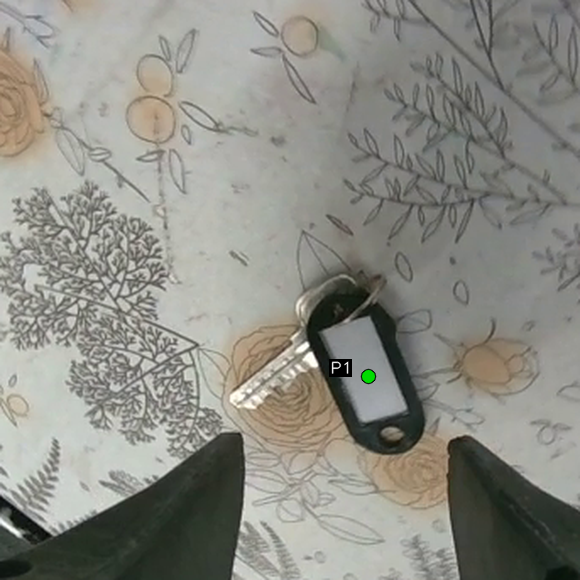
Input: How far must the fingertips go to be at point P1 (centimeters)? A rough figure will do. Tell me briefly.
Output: Estimated at 3 cm.
